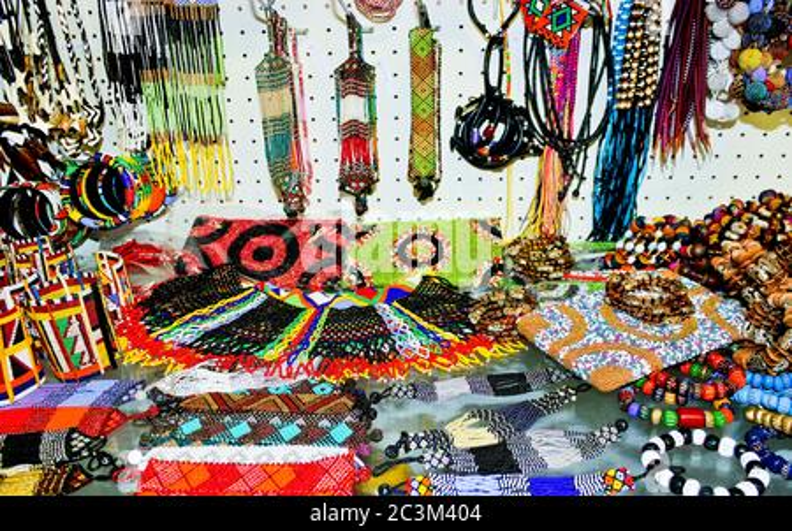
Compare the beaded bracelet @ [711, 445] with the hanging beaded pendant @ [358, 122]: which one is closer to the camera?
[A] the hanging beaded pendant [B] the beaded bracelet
B
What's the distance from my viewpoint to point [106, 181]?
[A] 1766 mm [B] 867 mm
B
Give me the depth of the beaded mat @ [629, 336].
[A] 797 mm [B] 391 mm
A
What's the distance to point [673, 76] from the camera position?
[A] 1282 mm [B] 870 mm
B
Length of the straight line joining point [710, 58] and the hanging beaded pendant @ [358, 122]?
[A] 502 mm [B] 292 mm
B
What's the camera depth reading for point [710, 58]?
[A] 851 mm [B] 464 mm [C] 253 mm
A
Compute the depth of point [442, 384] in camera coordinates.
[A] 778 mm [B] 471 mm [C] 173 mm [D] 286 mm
A
